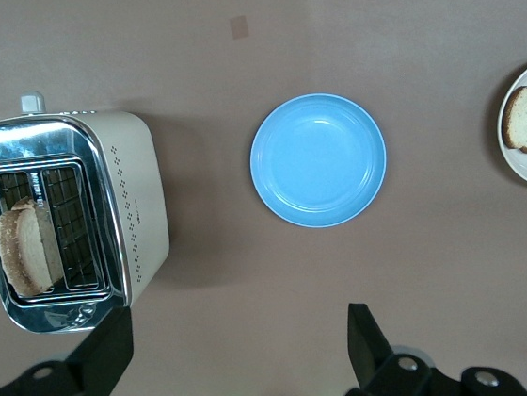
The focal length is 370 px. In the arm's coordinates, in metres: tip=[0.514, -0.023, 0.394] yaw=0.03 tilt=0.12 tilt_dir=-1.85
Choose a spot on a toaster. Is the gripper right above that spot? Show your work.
Toaster: at (84, 164)
Where the gripper would land: (268, 162)
Error right in the picture: about -0.187 m
Error up in the picture: about 0.031 m
Picture right, in the arm's axes = (cos(yaw), sin(yaw)) = (cos(0.03), sin(0.03)) = (1.000, 0.030)
Picture up, in the arm's axes = (-sin(yaw), cos(yaw)) = (-0.030, 1.000)
Move = error right * picture right + error up * picture up = -0.187 * (1.000, 0.030) + 0.031 * (-0.030, 1.000) = (-0.188, 0.025) m
Target = tip + move = (0.514, -0.023) + (-0.188, 0.025) = (0.326, 0.002) m
Distance to move = sqrt((-0.188)^2 + 0.025^2) = 0.190 m
Lined up (within 0.02 m)? 0.190 >= 0.02, so no
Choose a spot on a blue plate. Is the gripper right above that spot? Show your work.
Blue plate: at (317, 157)
Where the gripper would land: (268, 162)
Error right in the picture: about 0.074 m
Error up in the picture: about 0.005 m
Picture right, in the arm's axes = (cos(yaw), sin(yaw)) = (cos(0.03), sin(0.03)) = (1.000, 0.030)
Picture up, in the arm's axes = (-sin(yaw), cos(yaw)) = (-0.030, 1.000)
Move = error right * picture right + error up * picture up = 0.074 * (1.000, 0.030) + 0.005 * (-0.030, 1.000) = (0.074, 0.007) m
Target = tip + move = (0.514, -0.023) + (0.074, 0.007) = (0.588, -0.016) m
Distance to move = sqrt(0.074^2 + 0.007^2) = 0.074 m
Lined up (within 0.02 m)? 0.074 >= 0.02, so no
